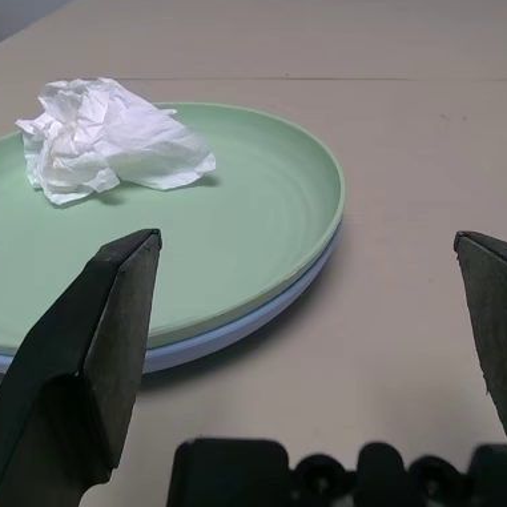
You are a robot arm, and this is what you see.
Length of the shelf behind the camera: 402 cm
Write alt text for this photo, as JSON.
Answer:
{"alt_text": "A crumpled white tissue on a green plate stacked on a blue one, seen between open black gripper jaws."}
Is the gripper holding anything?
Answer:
No, its jaws are open and nothing is between them but the bare table.
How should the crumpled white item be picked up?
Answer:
Pinch it gently from above, since it looks light and soft, and lift it straight up.
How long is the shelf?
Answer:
402 cm
How wide is the tissue seen at column 105, row 139, for grasping purposes? Reply in plain English.
Answer:
Probably around 0.053 metres.
